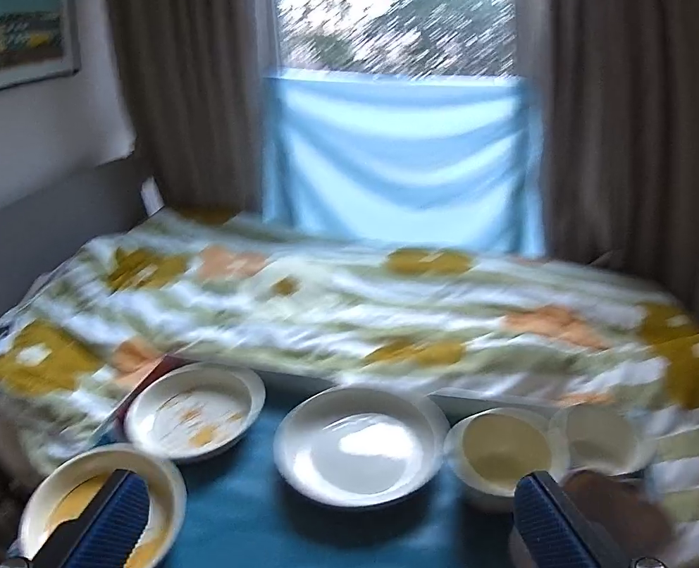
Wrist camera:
Query: In three-dimensional space, how far apart are the point at (171, 55) and the point at (372, 537)? Tell me briefly.
Result: 1805 mm
Query: Is a plain white plate in the frame? Reply YES or NO.
Result: YES
Query: Roughly how far is the point at (333, 564) from the point at (110, 307) in the actual scene? Tell me briefly.
Result: I'd say 977 mm.
